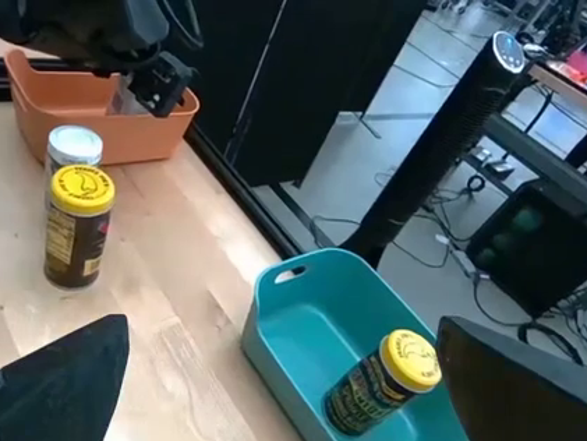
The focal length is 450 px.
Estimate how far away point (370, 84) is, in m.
2.867
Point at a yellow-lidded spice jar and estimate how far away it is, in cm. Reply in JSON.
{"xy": [84, 190], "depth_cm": 35.1}
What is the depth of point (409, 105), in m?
3.535
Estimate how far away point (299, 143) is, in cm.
198.8
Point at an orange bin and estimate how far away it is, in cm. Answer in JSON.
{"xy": [59, 98], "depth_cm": 56.9}
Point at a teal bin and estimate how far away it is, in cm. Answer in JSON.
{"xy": [328, 307], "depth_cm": 48.3}
